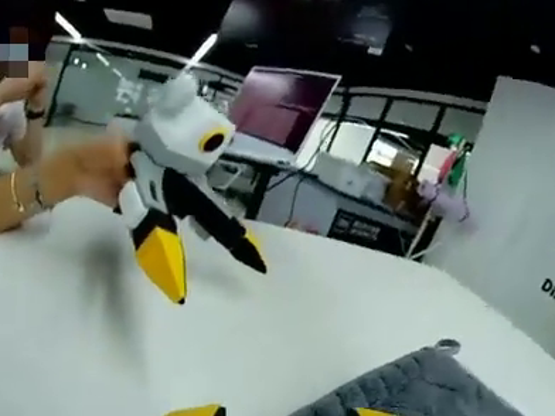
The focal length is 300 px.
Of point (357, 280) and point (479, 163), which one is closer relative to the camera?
point (357, 280)

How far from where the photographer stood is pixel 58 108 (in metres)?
4.805

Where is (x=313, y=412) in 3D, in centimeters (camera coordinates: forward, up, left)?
(11.7, -9.6, -1.7)

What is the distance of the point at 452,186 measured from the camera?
7.006 feet

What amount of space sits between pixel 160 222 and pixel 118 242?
0.608 ft

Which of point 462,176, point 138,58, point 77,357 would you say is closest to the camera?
point 77,357

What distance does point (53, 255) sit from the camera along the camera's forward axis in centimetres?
24.9

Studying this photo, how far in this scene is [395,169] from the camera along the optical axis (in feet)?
9.530

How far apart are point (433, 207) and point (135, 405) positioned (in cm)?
238.4

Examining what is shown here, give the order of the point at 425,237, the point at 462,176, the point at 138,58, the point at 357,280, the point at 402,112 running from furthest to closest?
the point at 138,58
the point at 402,112
the point at 425,237
the point at 462,176
the point at 357,280

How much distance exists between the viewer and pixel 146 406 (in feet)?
0.456

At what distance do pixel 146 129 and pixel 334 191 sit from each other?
2.127m

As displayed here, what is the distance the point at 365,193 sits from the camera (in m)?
2.511

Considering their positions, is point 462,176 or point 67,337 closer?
point 67,337

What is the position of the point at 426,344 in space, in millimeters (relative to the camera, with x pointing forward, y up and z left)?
(346, -180, -210)

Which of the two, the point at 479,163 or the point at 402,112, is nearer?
the point at 479,163

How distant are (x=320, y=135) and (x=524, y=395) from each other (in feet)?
18.879

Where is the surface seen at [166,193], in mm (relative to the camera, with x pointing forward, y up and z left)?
(282, 18, 109)

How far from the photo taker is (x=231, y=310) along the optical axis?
280 millimetres

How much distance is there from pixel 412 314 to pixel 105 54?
669.1 centimetres

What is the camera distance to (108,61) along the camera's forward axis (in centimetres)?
487.7

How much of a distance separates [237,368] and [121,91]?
20.955 feet

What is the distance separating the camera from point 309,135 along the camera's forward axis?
2.276 feet
